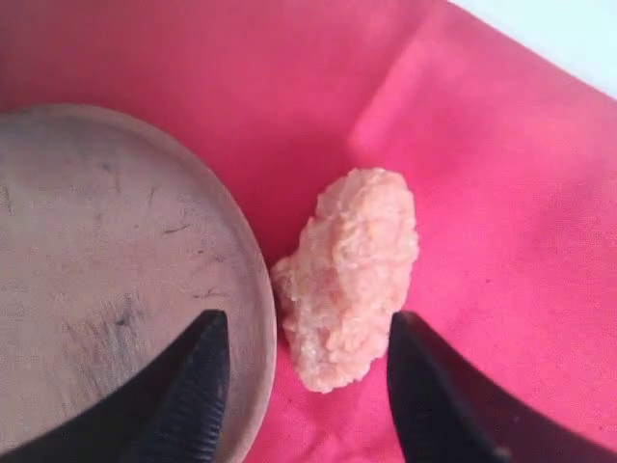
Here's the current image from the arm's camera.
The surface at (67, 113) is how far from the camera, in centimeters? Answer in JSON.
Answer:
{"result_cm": 16.8}
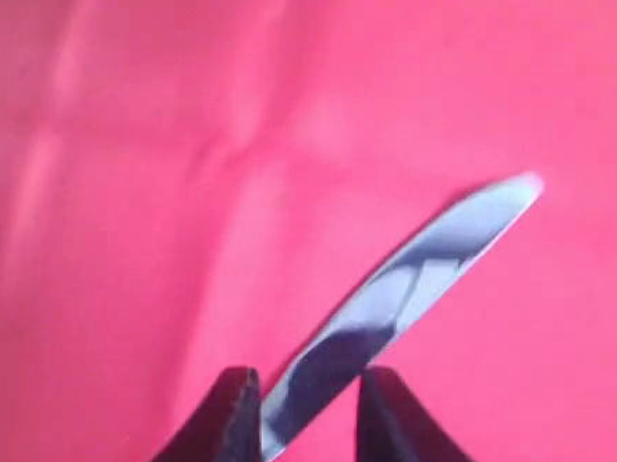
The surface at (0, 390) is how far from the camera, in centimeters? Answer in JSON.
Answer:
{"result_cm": 18.0}
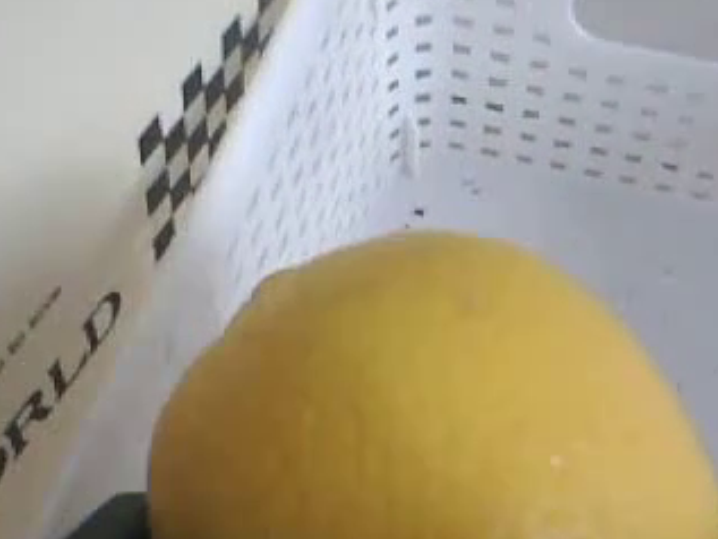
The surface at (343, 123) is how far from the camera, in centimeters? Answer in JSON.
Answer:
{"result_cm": 23.0}
